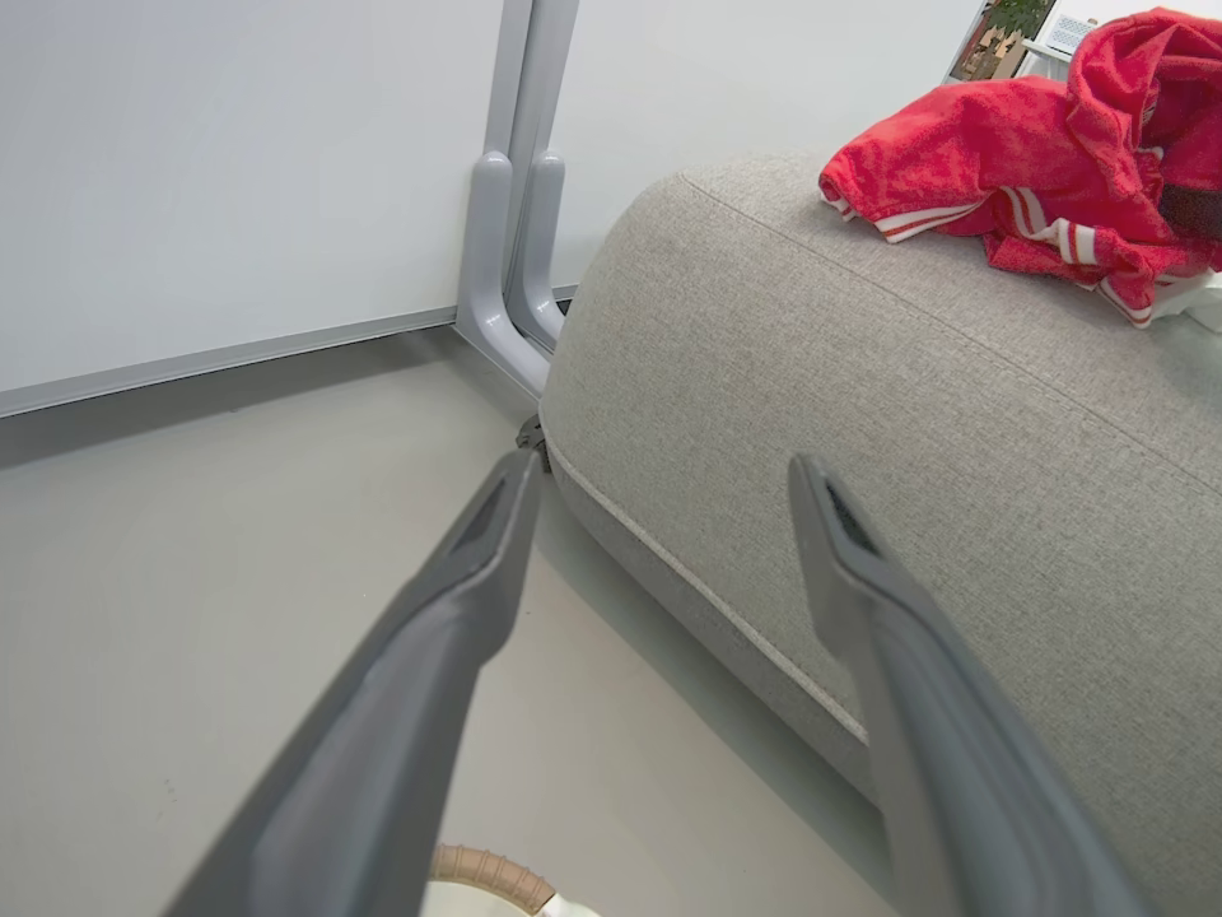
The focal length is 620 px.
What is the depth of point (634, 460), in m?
0.40
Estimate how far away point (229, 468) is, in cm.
49.2
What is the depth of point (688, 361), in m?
0.35
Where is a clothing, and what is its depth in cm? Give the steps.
Location: (1027, 163)
Edge pixels: (1033, 76), (1123, 312)
Size in the image = √((1123 − 1033)² + (312 − 76)²) = 253 px
Real size ≈ 12.2 cm
Depth = focal length × real size ÷ size in the image = 620 × 12.2 ÷ 253 = 29.9 cm
